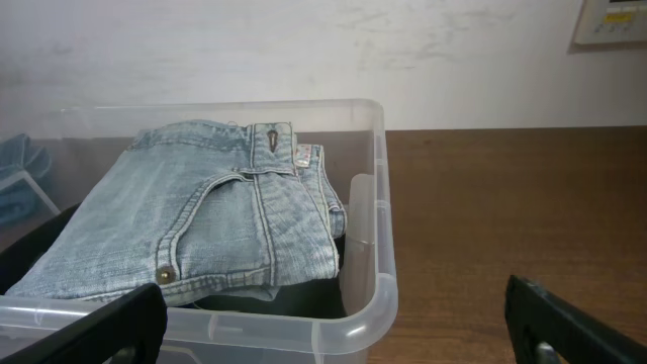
camera range to the spot at pixel (74, 188):
40.1 centimetres
camera range to the spot at pixel (426, 197):
42.9 centimetres
the spot at pixel (137, 254) depth:
16.8 centimetres
farthest of the spot at pixel (191, 25) and the spot at pixel (617, 259):
The spot at pixel (191, 25)
the spot at pixel (576, 55) depth value:
52.4 centimetres
